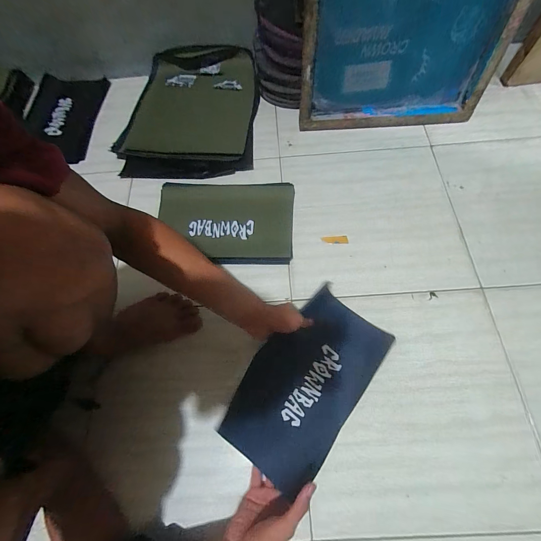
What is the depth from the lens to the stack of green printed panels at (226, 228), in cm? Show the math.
Opposite edges: (158, 218), (293, 219)
Actual size across the line of sight ≈ 32.0 cm
Size in the image = √((293 - 158)² + (219 - 218)²) = 135 px
Focal length ≈ 290 px
Distance from the camera = focal length × actual size / size in the image = 290 × 32.0 / 135 = 68.7 cm
